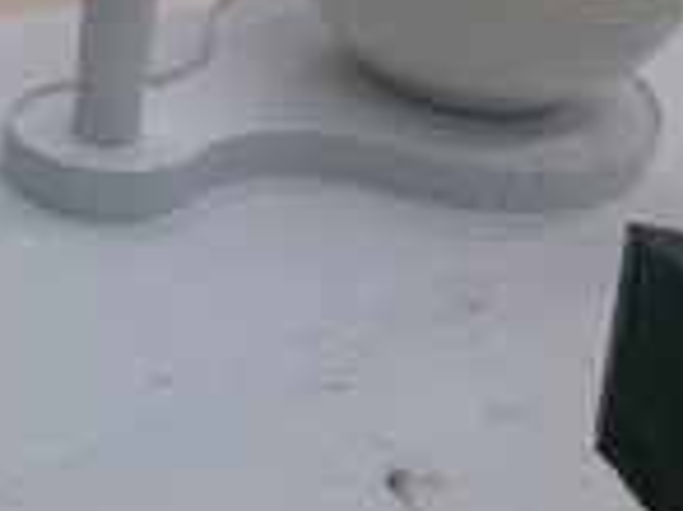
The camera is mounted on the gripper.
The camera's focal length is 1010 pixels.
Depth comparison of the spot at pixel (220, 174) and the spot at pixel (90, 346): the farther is the spot at pixel (220, 174).
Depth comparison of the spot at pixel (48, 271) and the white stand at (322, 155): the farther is the white stand at (322, 155).
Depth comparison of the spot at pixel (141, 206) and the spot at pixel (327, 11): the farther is the spot at pixel (327, 11).
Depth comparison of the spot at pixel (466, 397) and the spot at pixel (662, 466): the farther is the spot at pixel (466, 397).
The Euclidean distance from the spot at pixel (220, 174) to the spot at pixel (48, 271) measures 7.1 cm.
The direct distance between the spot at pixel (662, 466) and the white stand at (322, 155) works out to 22.5 cm.
